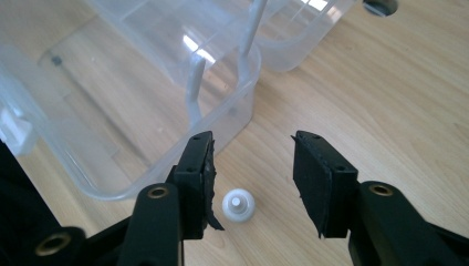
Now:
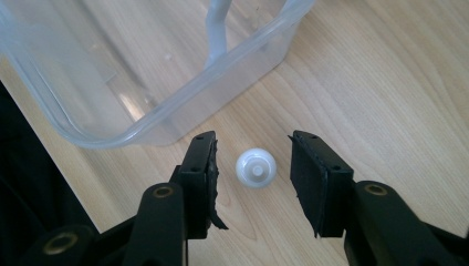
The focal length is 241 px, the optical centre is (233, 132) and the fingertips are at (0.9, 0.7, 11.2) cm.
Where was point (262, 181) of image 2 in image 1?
[244, 213]
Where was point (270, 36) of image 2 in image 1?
[234, 100]
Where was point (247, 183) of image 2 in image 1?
[232, 217]
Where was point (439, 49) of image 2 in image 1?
[364, 96]
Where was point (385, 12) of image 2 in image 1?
[319, 76]
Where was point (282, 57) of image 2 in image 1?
[249, 117]
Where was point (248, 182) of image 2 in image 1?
[233, 216]
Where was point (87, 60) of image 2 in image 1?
[95, 141]
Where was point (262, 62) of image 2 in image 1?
[234, 123]
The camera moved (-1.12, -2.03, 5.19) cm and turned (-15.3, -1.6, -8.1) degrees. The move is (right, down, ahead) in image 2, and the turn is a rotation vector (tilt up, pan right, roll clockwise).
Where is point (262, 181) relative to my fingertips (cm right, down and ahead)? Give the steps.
Same point in image 1: (244, 213)
Lens distortion: small
With the camera's turn undone = (244, 213) rotated by (15.3, 1.6, 8.1) degrees = (243, 147)
Shift in y = 147 − 181 = -34 px
Pixels from centre = 147 − 132 = 15 px
Depth = (focal length × move down − pixels from centre × move ahead) ÷ shift = (241 × (-2.03) − 15 × 5.19) ÷ (-34) = (-489.23 − 77.85) ÷ (-34) = -567.08 ÷ (-34) = 16.7 cm
Right of the camera = (x − centre x) × depth ÷ focal length = (262 − 233) × 16.7 ÷ 241 = 2.0 cm
Down from the camera = (y − centre y) × depth ÷ focal length = (181 − 132) × 16.7 ÷ 241 = 3.4 cm
From the fingertips = (right, down, depth) − fingertips = (2.0, 3.4, 16.7) − (0.9, 0.7, 11.2) = (1.1, 2.7, 5.5) cm
Is that point where the fingertips would close? no
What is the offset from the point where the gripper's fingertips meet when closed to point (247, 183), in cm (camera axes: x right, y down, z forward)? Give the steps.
Same point in image 1: (232, 217)
Lens distortion: small
With the camera's turn undone = (232, 217) rotated by (15.3, 1.6, 8.1) degrees = (232, 149)
Shift in y = 149 − 183 = -34 px
Pixels from centre = 149 − 132 = 17 px
Depth = (focal length × move down − pixels from centre × move ahead) ÷ shift = (241 × (-2.03) − 17 × 5.19) ÷ (-34) = (-489.23 − 88.23) ÷ (-34) = -577.46 ÷ (-34) = 17.0 cm
Right of the camera = (x − centre x) × depth ÷ focal length = (247 − 233) × 17.0 ÷ 241 = 1.0 cm
Down from the camera = (y − centre y) × depth ÷ focal length = (183 − 132) × 17.0 ÷ 241 = 3.6 cm
From the fingertips = (right, down, depth) − fingertips = (1.0, 3.6, 17.0) − (0.9, 0.7, 11.2) = (0.1, 2.9, 5.8) cm
Is that point where the fingertips would close? no
